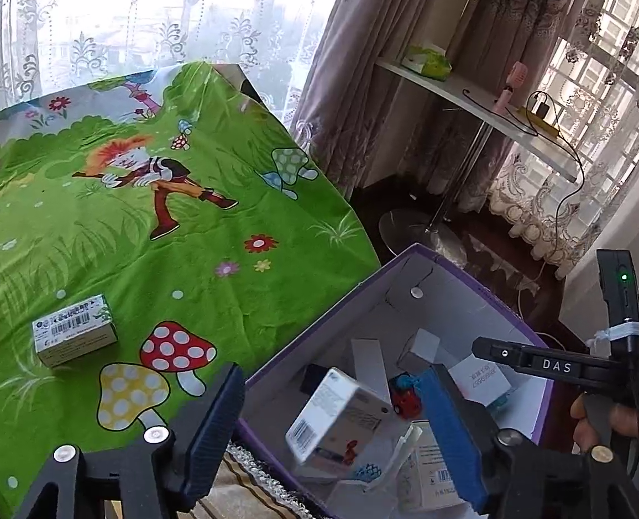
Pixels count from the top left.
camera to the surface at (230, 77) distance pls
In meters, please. 0.446 m
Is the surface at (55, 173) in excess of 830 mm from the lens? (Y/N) N
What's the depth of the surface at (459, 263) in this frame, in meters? 1.420 m
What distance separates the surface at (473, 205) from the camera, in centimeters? 162.4 cm
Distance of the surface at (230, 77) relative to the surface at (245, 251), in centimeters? 28.5 cm
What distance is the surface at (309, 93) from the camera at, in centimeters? 97.4 cm
